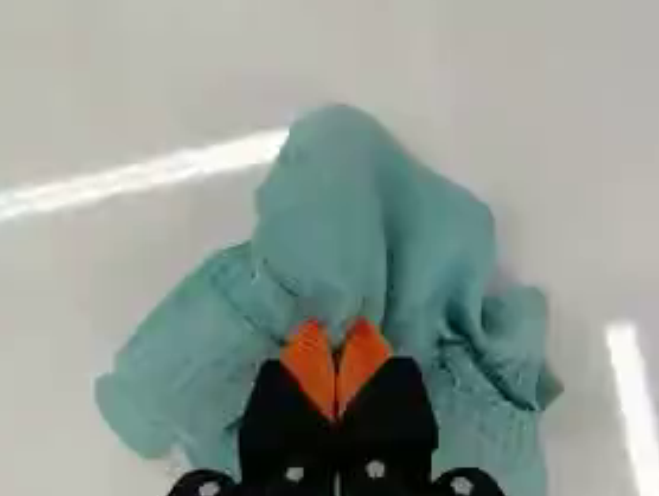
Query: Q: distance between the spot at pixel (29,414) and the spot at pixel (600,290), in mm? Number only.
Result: 274
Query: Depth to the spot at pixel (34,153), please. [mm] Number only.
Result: 264
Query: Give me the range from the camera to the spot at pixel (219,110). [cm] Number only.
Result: 26.3
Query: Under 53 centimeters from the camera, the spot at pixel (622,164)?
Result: yes
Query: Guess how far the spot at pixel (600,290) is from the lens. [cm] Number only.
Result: 26.4
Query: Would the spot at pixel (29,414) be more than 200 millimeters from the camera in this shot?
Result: yes
